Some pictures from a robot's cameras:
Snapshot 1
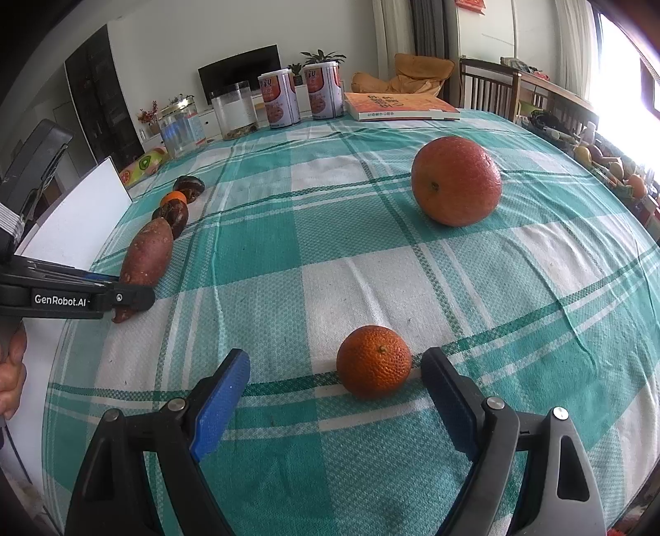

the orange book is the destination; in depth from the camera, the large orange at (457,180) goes farther
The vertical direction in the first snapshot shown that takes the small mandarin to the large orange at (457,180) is up.
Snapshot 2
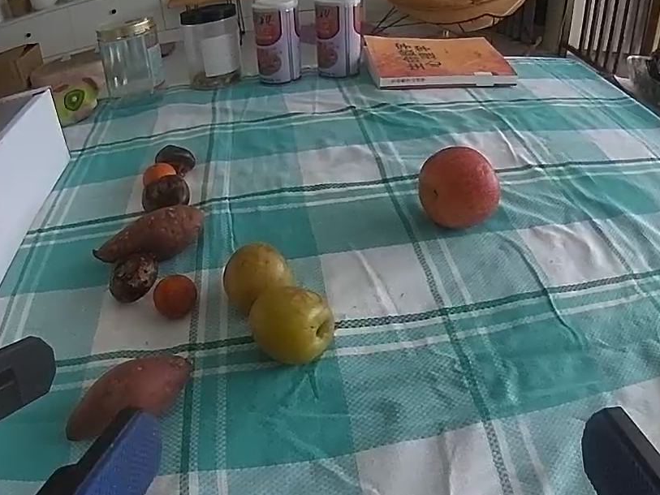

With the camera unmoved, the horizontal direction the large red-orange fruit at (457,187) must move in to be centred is left.
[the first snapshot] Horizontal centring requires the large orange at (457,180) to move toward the left.
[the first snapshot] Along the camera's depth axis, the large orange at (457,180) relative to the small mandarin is farther.
